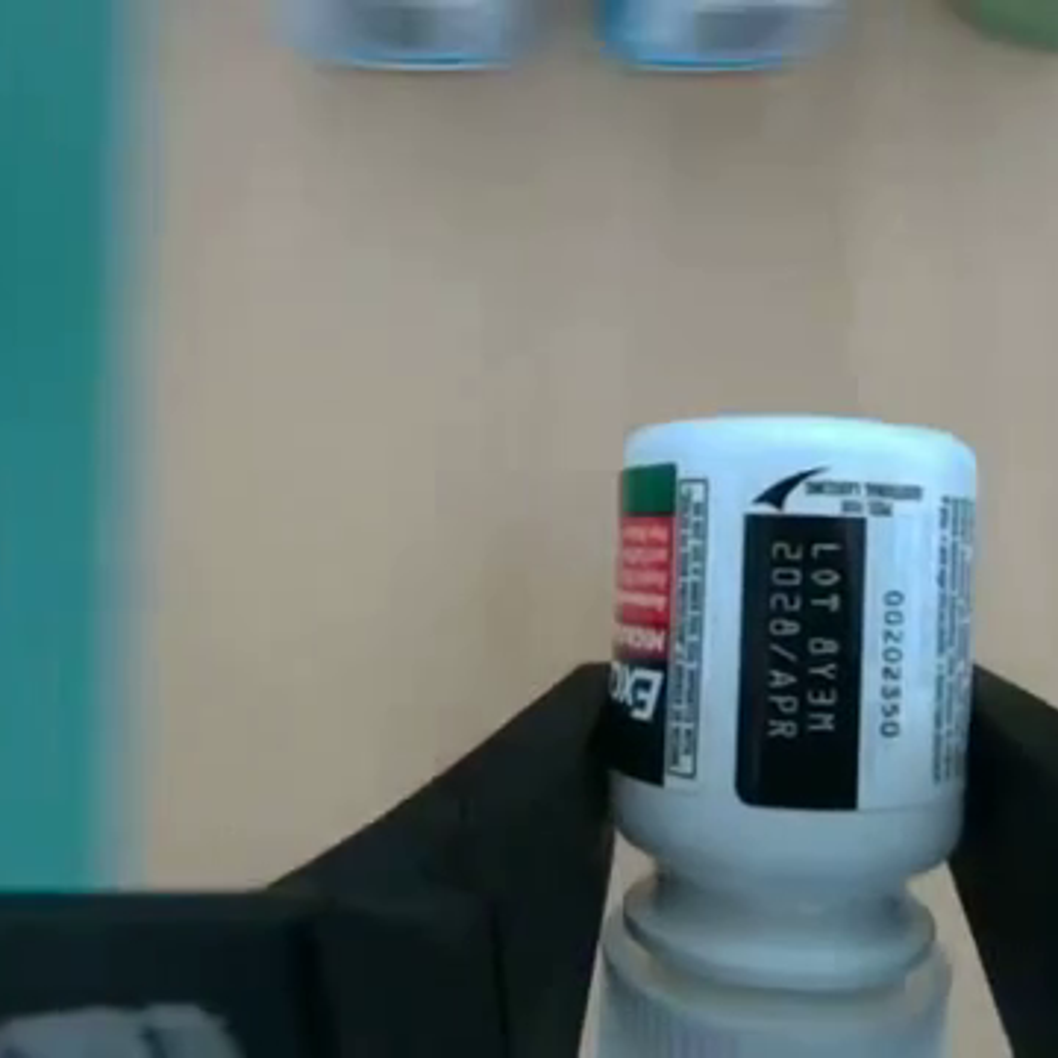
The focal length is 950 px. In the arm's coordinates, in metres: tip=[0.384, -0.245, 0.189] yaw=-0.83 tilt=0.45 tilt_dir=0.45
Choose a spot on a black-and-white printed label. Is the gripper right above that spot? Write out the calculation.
Black-and-white printed label: pixel (794, 692)
Spot straight below the gripper: (766, 691)
Error right in the image ~ -0.004 m
Error up in the image ~ 0.003 m
Image right, in the arm's axes = (cos(yaw), sin(yaw)) = (cos(-0.83), sin(-0.83)) = (0.675, -0.738)
Image up, in the arm's axes = (-sin(yaw), cos(yaw)) = (0.738, 0.675)
Move = error right * image right + error up * image up = -0.004 * (0.675, -0.738) + 0.003 * (0.738, 0.675) = (0.000, 0.005) m
Goal = tip + move = (0.384, -0.245) + (0.000, 0.005) = (0.384, -0.240) m
Length of the move = sqrt(0.000**2 + 0.005**2) = 0.005 m
Lined up (within 0.02 m)? 0.005 < 0.02, so yes
